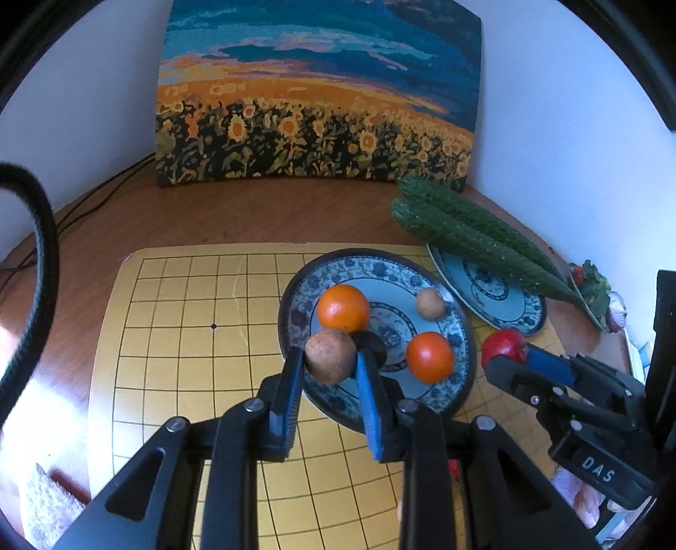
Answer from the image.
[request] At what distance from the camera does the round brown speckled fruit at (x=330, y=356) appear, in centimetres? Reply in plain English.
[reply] The distance between the lens and the round brown speckled fruit at (x=330, y=356) is 11.2 cm.
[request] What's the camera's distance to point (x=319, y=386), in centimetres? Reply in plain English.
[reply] Point (x=319, y=386) appears at a camera distance of 14.2 cm.
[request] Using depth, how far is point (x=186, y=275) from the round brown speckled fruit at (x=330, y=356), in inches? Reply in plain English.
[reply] Point (x=186, y=275) and the round brown speckled fruit at (x=330, y=356) are 5.4 in apart.
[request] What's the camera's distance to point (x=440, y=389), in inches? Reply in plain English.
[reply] The distance between the lens and point (x=440, y=389) is 6.1 in.
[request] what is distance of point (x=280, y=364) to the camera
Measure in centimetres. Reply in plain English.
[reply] From the lens, point (x=280, y=364) is about 15.5 cm away.
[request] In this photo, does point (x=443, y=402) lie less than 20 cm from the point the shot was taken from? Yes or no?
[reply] yes
